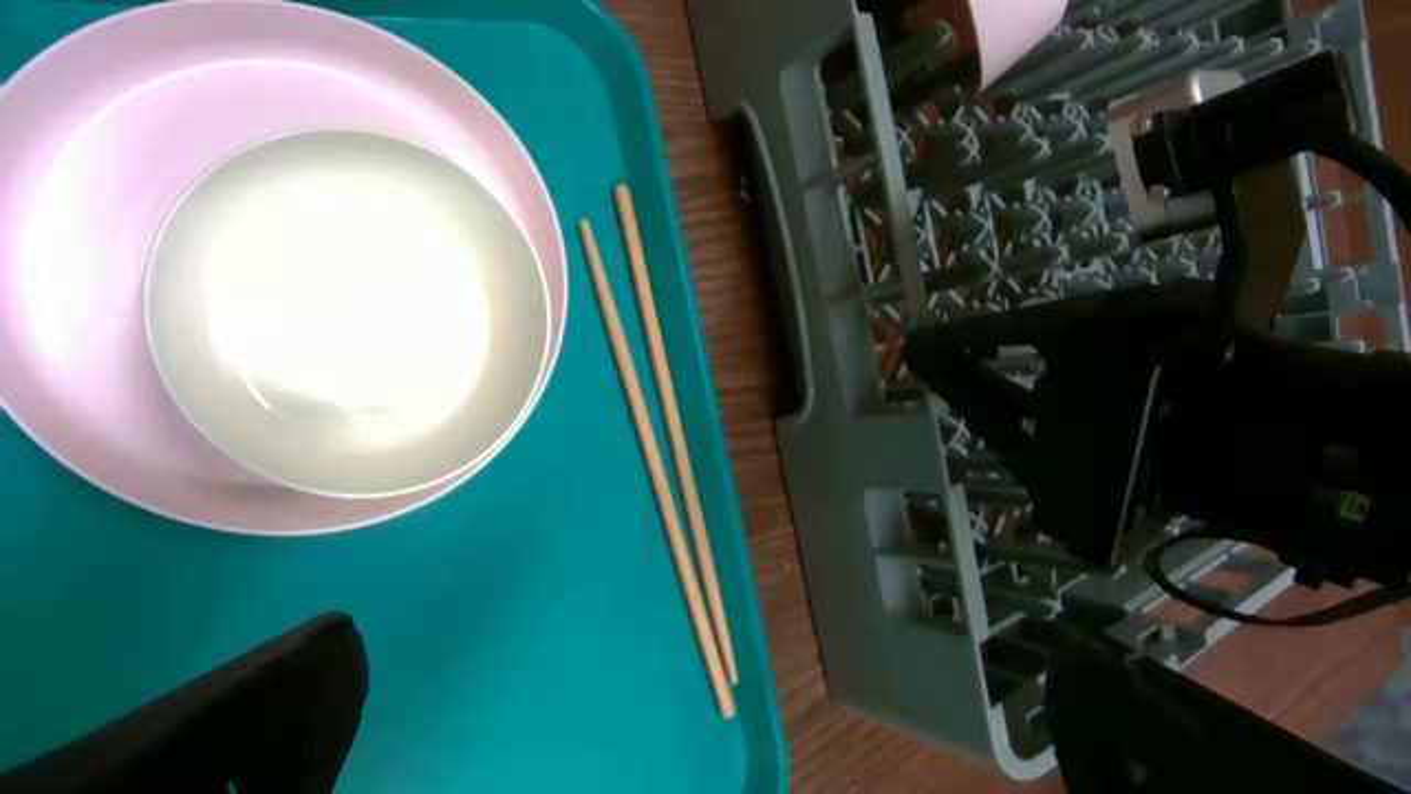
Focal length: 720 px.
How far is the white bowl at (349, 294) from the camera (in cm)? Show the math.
Actual span ≈ 12.4 cm
Edge pixels: (348, 131), (348, 495)
Span in pixels = 495 − 131 = 364 px
Depth = focal length × actual span / span in pixels = 720 × 12.4 / 364 = 24.5 cm
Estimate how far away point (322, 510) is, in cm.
24.6
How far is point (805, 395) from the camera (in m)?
0.337
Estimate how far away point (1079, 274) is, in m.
0.449
